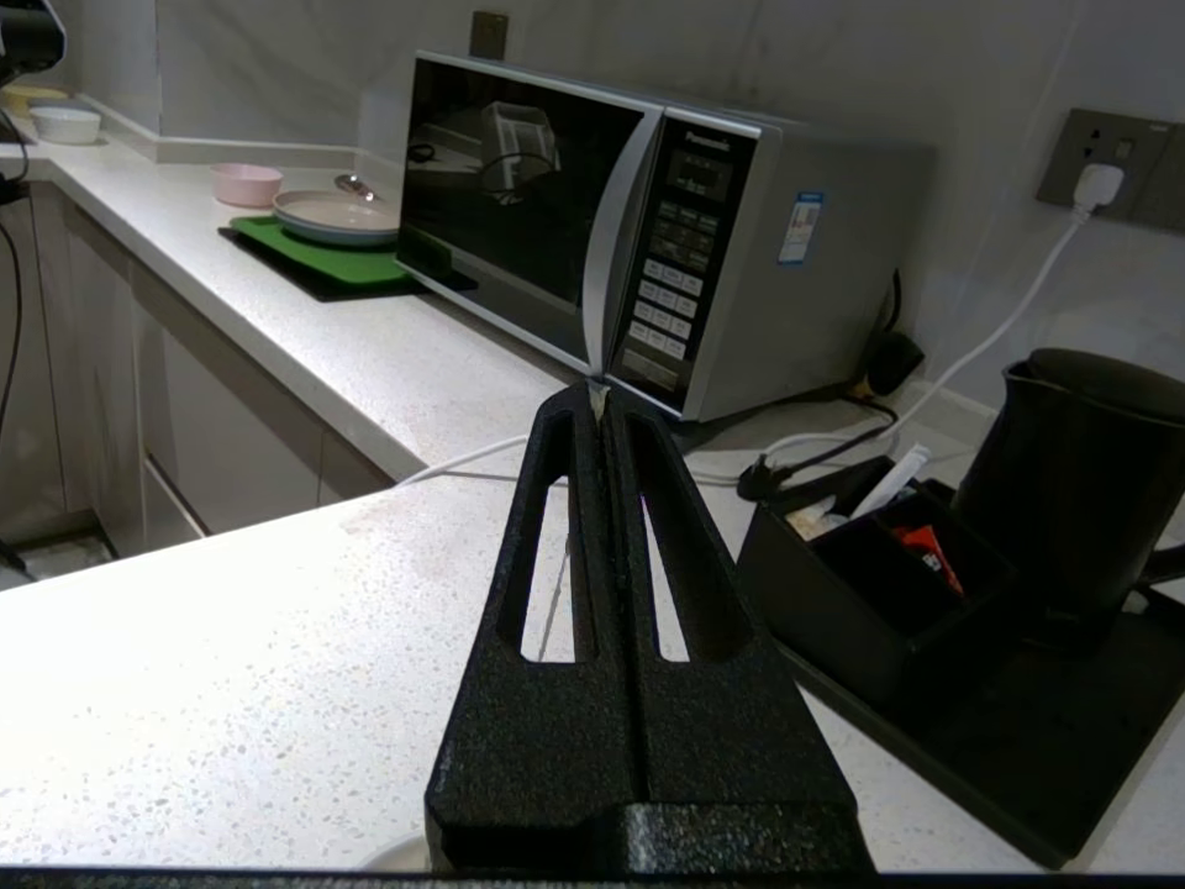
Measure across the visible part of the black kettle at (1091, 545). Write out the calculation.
Actual size ≈ 19.4 cm
Opposite edges: (1053, 642), (1160, 374)
Size in pixels = √((1160 - 1053)² + (642 - 374)²) = 289 px
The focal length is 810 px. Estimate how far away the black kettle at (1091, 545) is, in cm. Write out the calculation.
Depth = focal length · actual size / size in pixels = 810 · 19.4 / 289 = 54.4 cm
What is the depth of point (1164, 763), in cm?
48.8
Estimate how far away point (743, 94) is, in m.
1.001
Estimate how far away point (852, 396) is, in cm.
93.0
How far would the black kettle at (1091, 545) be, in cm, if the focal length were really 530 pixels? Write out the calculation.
Depth = focal length · actual size / size in pixels = 530 · 19.4 / 289 = 35.6 cm
